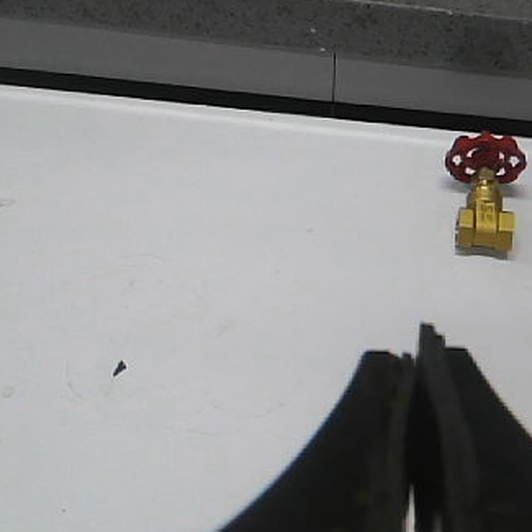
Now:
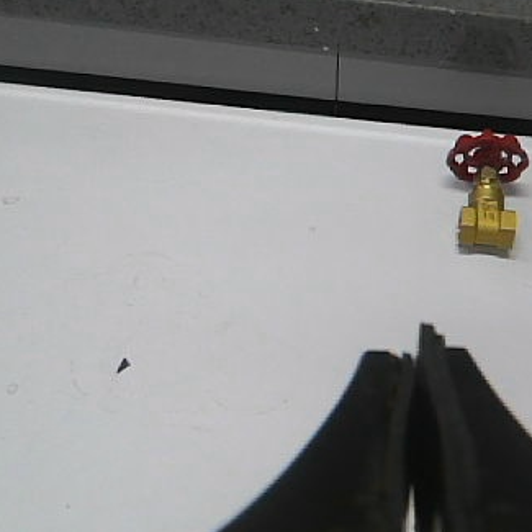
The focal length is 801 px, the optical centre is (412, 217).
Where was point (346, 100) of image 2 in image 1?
[342, 101]
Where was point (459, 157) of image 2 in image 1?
[456, 159]
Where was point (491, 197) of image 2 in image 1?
[489, 198]
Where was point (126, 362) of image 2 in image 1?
[123, 365]
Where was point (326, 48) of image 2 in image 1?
[323, 49]
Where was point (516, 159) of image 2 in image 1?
[514, 160]
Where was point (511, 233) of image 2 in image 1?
[509, 234]
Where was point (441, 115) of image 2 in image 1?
[438, 116]
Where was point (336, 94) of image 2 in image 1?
[333, 95]
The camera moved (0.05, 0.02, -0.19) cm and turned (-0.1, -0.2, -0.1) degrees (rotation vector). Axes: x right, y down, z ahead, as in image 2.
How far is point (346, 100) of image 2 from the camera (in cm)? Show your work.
Match in image 1: (342, 101)
Lens distortion: small
Without the rotation = (342, 101) rotated by (0.1, 0.2, 0.1) degrees = (345, 99)
Parallax in x = 345 - 346 = -1 px, too small to triangulate
Estimated depth ≈ 58.0 cm
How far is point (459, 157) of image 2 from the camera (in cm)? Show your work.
Match in image 1: (456, 159)
Lens distortion: small
Without the rotation = (456, 159) rotated by (0.1, 0.2, 0.1) degrees = (459, 158)
Parallax in y = 158 - 157 = 1 px, too small to triangulate
Estimated depth ≈ 53.4 cm
